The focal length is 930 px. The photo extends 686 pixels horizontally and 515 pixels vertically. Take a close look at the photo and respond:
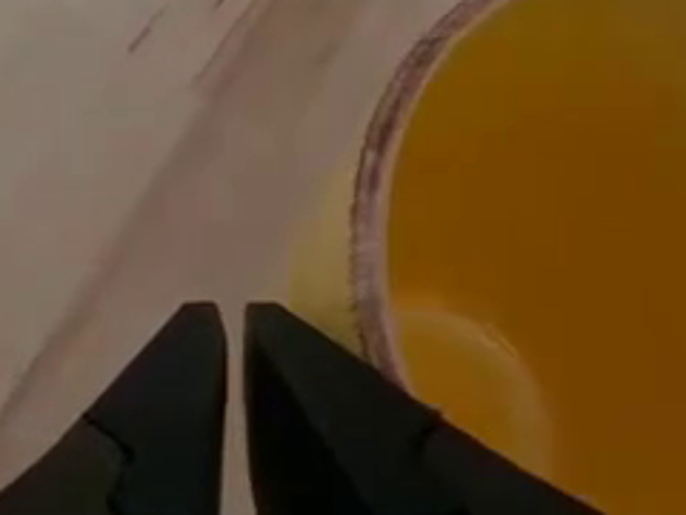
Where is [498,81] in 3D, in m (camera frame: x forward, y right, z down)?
(0.139, 0.022, -0.026)

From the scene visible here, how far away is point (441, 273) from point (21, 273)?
0.085 m

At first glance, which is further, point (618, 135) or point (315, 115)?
point (315, 115)

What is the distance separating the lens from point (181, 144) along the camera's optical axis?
0.677 feet

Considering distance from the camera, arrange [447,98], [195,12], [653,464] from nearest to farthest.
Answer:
1. [447,98]
2. [653,464]
3. [195,12]

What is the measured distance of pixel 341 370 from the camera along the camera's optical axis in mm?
88

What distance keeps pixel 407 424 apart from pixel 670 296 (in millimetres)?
101

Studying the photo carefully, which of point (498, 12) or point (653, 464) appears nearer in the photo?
point (498, 12)

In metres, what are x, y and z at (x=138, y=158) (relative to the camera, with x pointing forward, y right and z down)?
(0.202, -0.046, -0.022)

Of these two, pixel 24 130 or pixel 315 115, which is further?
pixel 315 115

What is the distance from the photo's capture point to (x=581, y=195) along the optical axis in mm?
163

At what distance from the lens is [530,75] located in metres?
0.141

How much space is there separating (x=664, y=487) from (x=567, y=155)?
58mm

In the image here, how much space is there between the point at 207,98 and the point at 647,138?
0.099 metres

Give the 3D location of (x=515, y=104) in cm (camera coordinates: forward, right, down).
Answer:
(14.6, 2.5, -2.3)

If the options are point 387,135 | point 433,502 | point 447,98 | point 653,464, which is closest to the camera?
point 433,502

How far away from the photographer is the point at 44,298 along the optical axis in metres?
0.186

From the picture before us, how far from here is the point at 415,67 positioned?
0.110 meters

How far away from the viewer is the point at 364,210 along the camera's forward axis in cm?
10.0

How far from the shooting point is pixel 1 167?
0.631 feet

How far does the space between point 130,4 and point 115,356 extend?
85 mm

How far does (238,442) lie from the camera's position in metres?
0.189
